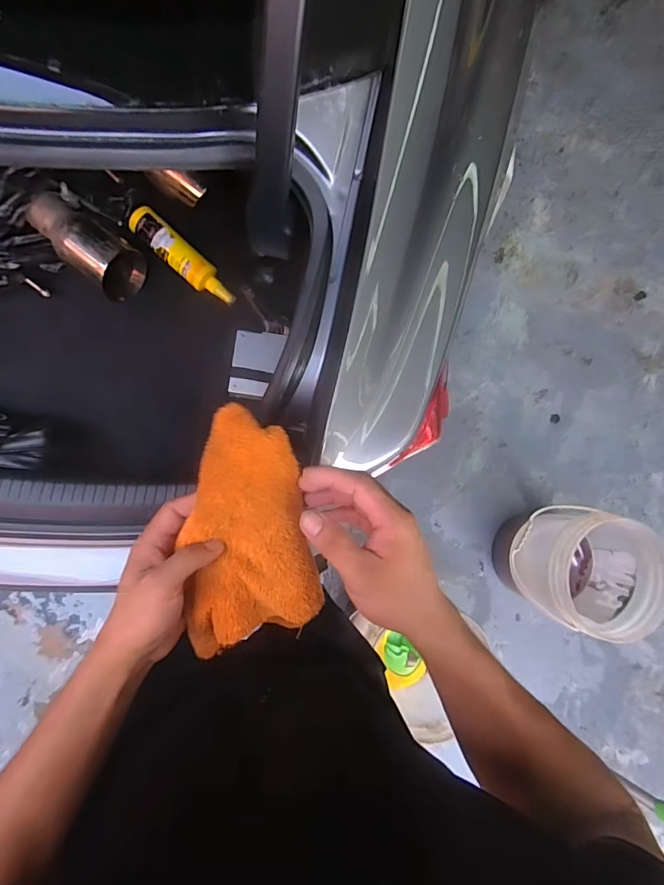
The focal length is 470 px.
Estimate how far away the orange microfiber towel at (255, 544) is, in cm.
38.9
